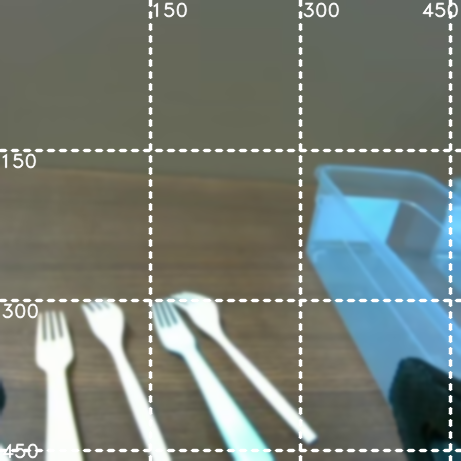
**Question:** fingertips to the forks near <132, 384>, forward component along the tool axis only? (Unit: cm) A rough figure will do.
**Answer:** 14 cm

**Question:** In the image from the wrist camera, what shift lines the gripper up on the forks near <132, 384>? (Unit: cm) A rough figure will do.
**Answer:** 5 cm left / 15 cm down

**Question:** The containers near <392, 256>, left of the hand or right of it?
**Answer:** right

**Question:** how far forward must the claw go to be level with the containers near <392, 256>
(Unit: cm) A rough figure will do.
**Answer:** 19 cm

